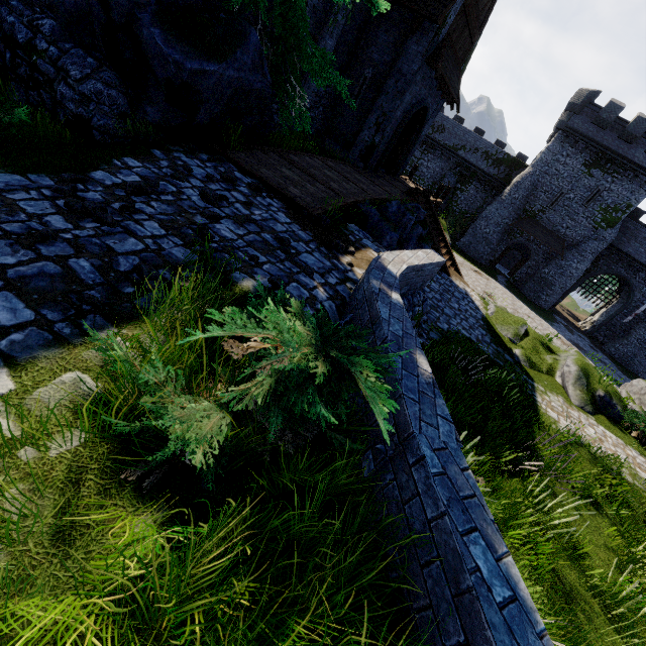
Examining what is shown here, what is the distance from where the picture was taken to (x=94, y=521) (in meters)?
1.71

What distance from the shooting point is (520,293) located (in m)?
35.1

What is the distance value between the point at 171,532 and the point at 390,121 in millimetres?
17024

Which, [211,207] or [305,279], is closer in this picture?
[305,279]

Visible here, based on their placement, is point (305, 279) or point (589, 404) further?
point (589, 404)

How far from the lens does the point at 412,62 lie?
1350 cm

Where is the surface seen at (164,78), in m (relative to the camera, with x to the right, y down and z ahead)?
(-2.73, -4.21, 5.55)

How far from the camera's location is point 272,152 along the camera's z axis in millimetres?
9469

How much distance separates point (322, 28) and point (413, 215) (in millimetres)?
7879

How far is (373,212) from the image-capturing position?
11016mm

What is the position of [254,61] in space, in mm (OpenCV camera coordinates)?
(-1364, -5243, 6465)

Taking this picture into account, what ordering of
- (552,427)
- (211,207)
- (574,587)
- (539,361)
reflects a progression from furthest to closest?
(539,361) → (552,427) → (574,587) → (211,207)

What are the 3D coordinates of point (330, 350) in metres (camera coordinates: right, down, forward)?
(0.05, 0.17, 2.03)

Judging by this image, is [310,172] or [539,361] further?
[539,361]

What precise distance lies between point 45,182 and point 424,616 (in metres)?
5.79

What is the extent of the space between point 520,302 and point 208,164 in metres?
32.2

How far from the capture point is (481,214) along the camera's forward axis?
36.2 m

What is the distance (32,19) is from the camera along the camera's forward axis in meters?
6.27

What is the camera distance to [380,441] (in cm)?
282

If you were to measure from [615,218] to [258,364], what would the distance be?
42.3m

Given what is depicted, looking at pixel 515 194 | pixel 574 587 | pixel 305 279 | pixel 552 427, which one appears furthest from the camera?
pixel 515 194

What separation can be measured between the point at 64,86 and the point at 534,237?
38.9 metres

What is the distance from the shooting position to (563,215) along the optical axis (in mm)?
32844
